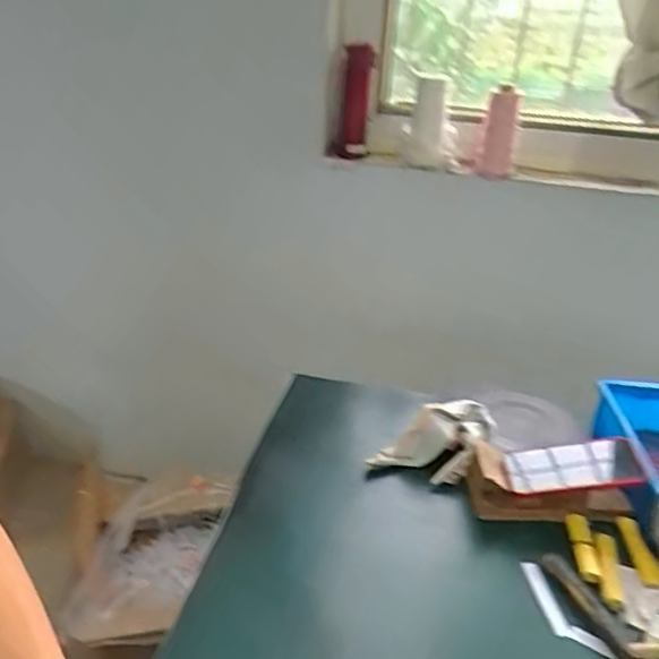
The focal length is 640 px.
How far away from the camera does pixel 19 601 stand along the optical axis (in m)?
0.369

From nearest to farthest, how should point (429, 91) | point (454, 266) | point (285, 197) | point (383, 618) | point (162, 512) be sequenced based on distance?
point (383, 618)
point (429, 91)
point (162, 512)
point (454, 266)
point (285, 197)

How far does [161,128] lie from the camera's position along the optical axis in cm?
189.3

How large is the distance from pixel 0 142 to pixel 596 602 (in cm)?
217.1

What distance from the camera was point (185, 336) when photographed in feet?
6.969

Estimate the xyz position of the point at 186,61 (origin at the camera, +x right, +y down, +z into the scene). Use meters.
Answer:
(-0.384, -0.717, 1.721)

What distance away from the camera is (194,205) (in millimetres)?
1975

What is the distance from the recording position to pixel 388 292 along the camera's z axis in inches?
67.70

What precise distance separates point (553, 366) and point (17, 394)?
141.6 centimetres

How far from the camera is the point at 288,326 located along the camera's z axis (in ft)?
6.577

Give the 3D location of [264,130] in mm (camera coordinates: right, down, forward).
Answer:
(-163, -498, 1612)

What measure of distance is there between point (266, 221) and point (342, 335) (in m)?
0.403

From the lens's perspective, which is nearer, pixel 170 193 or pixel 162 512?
pixel 162 512

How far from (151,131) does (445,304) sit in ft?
3.375

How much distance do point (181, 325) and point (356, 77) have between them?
116.6cm

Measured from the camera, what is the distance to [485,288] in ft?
4.997

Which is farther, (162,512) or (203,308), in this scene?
(203,308)

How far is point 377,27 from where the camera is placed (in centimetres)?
112.1

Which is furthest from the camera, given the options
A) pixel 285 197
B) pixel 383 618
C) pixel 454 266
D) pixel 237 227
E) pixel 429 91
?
pixel 237 227

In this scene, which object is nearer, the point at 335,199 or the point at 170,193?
the point at 335,199

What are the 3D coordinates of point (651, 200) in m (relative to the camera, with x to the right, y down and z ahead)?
(0.621, -0.248, 1.238)

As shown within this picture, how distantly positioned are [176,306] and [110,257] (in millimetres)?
277

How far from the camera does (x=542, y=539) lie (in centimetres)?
79.4
